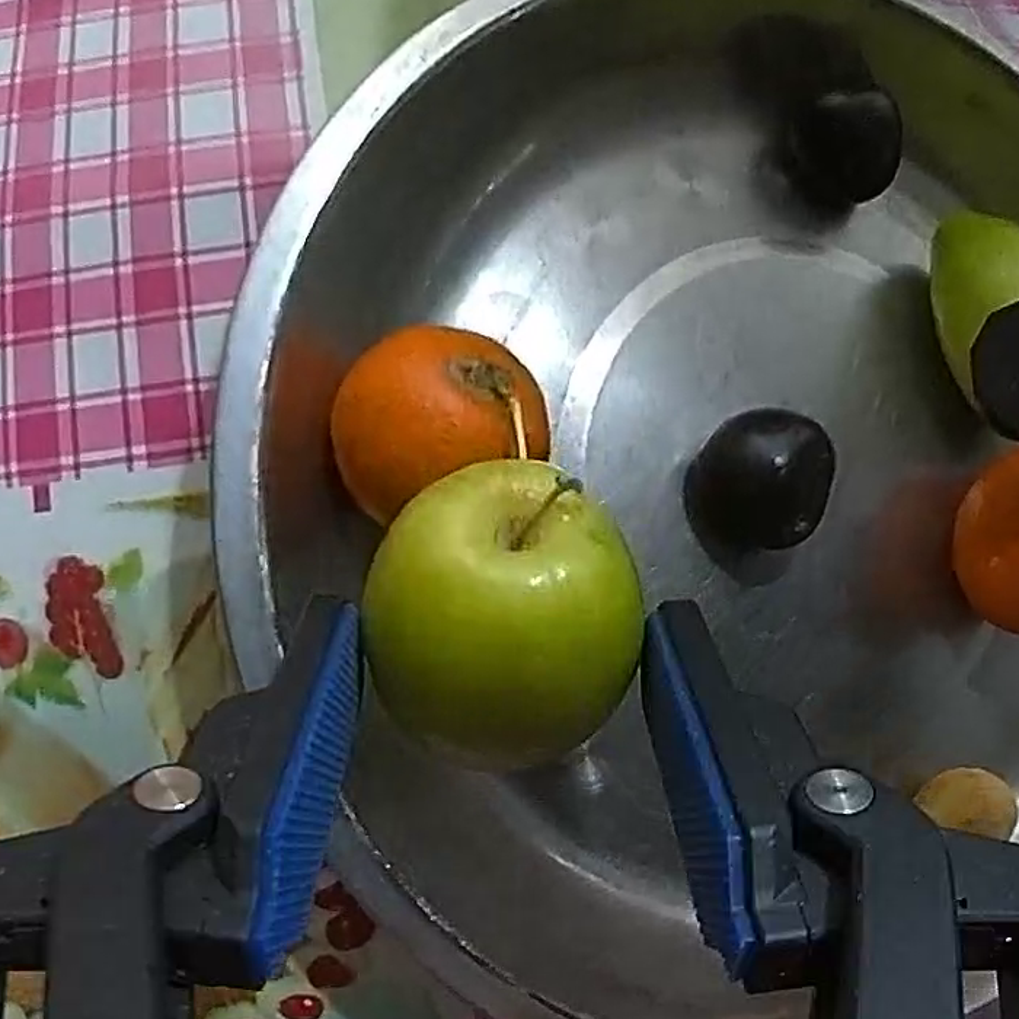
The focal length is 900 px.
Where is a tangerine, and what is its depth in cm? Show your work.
Position in the image: (422, 401)
Edge pixels: (333, 451), (526, 371)
Apparent size = sqrt((526 - 333)^2 + (451 - 371)^2) = 209 px
Physical size: about 3.3 cm
Depth = focal length * physical size / apparent size = 900 * 3.3 / 209 = 14.2 cm
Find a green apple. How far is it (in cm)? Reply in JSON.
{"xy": [504, 610], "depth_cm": 10.1}
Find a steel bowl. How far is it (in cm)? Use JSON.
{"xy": [561, 171], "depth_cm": 18.4}
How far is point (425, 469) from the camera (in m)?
0.136
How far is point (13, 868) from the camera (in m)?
0.064
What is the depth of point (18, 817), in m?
0.135
